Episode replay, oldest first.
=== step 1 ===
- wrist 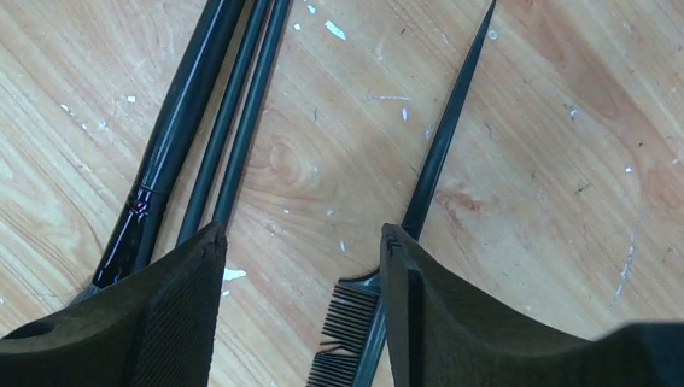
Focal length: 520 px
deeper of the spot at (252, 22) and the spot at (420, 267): the spot at (252, 22)
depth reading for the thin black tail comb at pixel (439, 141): 0.19 metres
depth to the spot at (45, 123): 0.19 metres
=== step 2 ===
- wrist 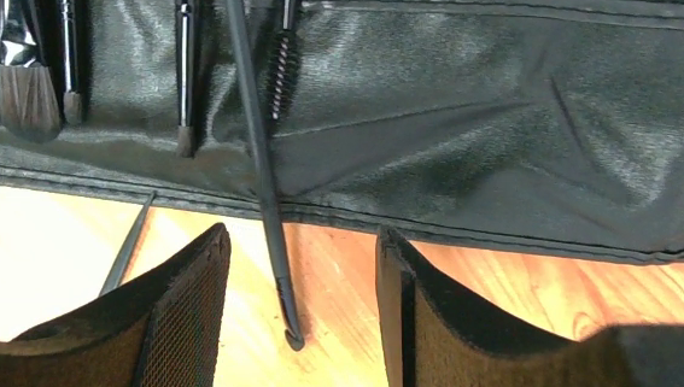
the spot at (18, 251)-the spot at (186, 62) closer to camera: the spot at (186, 62)
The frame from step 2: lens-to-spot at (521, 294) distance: 0.18 metres
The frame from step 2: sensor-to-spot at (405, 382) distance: 0.10 metres
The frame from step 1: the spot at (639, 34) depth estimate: 0.18 metres
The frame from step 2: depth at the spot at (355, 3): 0.15 metres
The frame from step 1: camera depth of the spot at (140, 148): 0.19 metres
